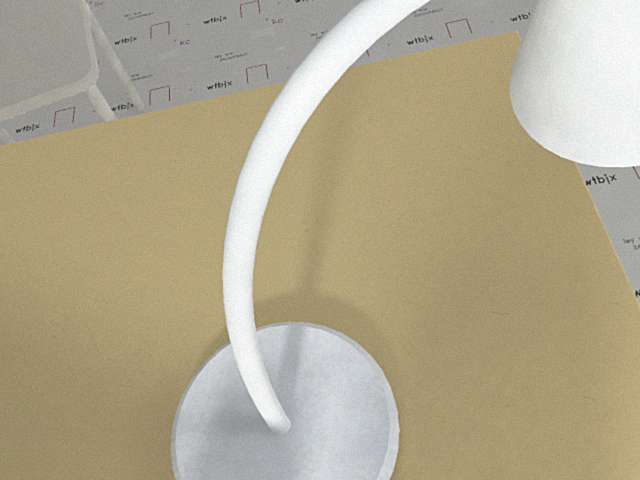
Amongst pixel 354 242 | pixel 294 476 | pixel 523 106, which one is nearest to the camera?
pixel 523 106

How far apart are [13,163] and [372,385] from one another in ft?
1.344

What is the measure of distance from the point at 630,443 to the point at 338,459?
0.177 meters

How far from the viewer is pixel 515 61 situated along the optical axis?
1.047ft

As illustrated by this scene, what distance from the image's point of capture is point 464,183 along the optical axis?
52.1 cm

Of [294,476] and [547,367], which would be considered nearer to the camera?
[294,476]

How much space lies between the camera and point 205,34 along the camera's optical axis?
2079mm

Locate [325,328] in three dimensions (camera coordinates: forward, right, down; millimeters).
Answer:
(459, 4, 61)

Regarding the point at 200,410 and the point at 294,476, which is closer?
the point at 294,476

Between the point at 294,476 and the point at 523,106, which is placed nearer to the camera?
the point at 523,106

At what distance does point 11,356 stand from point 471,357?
1.132 feet

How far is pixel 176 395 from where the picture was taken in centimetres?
46.8

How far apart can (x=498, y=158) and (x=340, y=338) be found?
201mm

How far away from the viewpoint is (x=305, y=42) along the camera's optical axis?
1.980m

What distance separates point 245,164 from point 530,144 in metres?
0.357

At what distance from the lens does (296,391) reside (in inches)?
17.13

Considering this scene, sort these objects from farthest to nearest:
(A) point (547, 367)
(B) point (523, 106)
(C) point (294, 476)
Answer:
1. (A) point (547, 367)
2. (C) point (294, 476)
3. (B) point (523, 106)

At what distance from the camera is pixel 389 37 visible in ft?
6.331

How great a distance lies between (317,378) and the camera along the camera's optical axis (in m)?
0.437

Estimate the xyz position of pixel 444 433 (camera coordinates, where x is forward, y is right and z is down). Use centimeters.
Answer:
(42.2, 7.9, 12.4)

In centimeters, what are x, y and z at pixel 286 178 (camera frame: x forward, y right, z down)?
(55.5, -2.8, -5.2)

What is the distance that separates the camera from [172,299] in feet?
1.676

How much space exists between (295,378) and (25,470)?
20.0cm
